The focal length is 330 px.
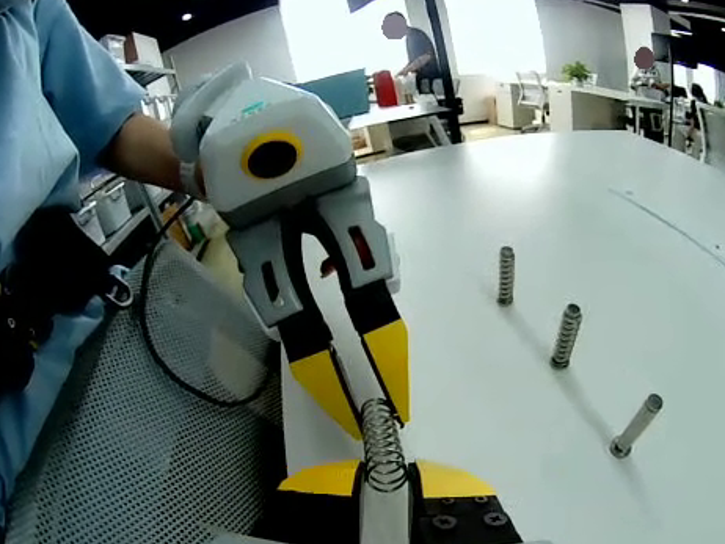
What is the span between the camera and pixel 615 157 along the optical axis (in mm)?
605

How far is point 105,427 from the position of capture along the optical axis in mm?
153

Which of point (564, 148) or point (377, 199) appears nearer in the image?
point (377, 199)

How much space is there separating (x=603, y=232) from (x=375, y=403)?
0.40 metres

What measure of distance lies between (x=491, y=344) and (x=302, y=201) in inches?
7.65

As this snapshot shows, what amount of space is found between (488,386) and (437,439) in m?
0.06

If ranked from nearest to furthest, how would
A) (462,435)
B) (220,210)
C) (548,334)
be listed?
(220,210), (462,435), (548,334)

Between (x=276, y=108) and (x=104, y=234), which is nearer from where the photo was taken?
(x=276, y=108)

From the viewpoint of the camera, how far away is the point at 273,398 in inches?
11.73

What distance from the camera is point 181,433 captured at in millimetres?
197

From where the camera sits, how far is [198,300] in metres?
0.29

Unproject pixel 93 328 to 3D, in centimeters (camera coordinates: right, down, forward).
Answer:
(-19.3, 3.4, 17.8)

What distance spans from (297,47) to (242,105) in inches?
178.30

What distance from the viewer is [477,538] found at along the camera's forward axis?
0.177 feet

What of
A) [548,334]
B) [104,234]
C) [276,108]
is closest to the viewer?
[276,108]

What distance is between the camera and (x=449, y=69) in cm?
91.4

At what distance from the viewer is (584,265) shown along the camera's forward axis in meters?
0.32

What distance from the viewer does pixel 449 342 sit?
0.28 metres

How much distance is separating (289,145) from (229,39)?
4.85m

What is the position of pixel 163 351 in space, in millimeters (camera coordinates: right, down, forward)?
(-161, 61, 230)

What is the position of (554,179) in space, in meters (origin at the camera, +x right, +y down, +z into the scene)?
(0.353, -0.181, 0.531)

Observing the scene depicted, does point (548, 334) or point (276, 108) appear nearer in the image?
point (276, 108)

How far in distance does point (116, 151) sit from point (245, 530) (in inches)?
14.91
